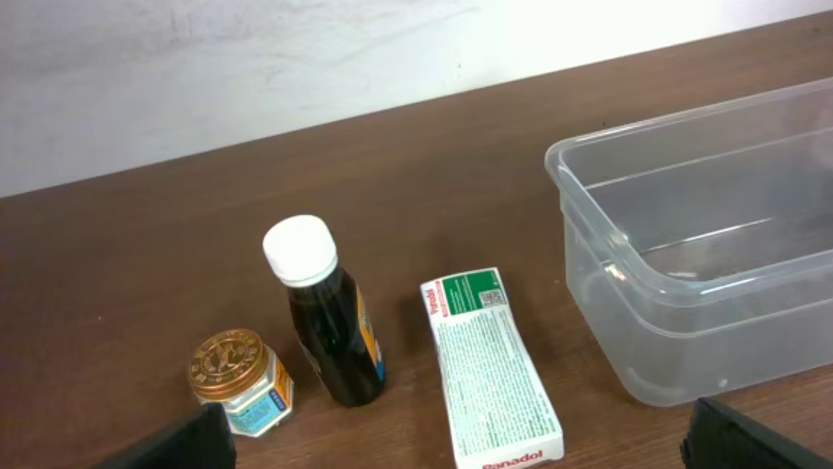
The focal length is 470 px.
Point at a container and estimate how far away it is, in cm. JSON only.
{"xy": [745, 238], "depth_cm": 33.1}
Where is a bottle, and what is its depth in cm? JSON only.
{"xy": [325, 297], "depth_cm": 22.1}
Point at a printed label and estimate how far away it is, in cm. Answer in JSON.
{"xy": [367, 332], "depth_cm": 25.2}
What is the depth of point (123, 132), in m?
0.544
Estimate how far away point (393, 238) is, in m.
0.388
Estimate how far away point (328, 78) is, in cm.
56.1
